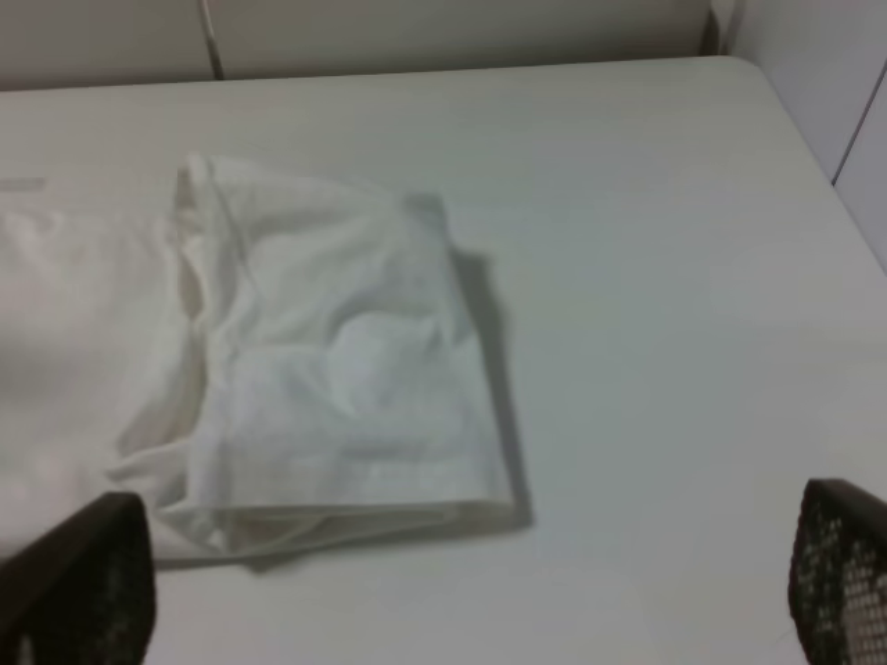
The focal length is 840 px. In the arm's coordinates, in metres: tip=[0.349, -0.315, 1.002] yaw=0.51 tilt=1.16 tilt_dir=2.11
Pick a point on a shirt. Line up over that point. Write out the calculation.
Shirt: at (334, 376)
Going straight down, the gripper lands: below the image
Offset right in the image ≈ -0.066 m
Offset up in the image ≈ 0.225 m
Image right, in the arm's axes = (cos(yaw), sin(yaw)) = (cos(0.51), sin(0.51)) = (0.873, 0.488)
Image up, in the arm's axes = (-sin(yaw), cos(yaw)) = (-0.488, 0.873)
Move = offset right × image right + offset up × image up = -0.066 × (0.873, 0.488) + 0.225 × (-0.488, 0.873) = (-0.167, 0.164) m
New position = tip + move = (0.349, -0.315) + (-0.167, 0.164) = (0.182, -0.151) m
Length of the move = √((-0.167)² + 0.164²) = 0.234 m
Lined up already (within 0.02 m)? 0.234 ≥ 0.02, so no
